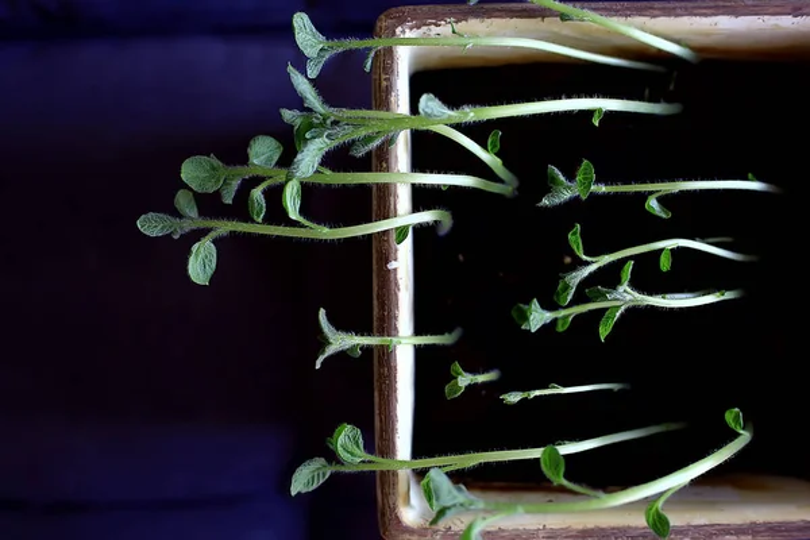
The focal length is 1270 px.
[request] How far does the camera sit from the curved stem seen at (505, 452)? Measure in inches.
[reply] About 7.5 in.
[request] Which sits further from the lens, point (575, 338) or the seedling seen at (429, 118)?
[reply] Point (575, 338).
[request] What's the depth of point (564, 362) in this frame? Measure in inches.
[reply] About 9.2 in.
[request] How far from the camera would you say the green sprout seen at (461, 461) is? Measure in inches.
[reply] About 7.6 in.
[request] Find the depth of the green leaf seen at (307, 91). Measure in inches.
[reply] About 7.5 in.
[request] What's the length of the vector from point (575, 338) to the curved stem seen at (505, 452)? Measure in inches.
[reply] About 1.9 in.
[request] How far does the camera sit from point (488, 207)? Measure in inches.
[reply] About 9.1 in.
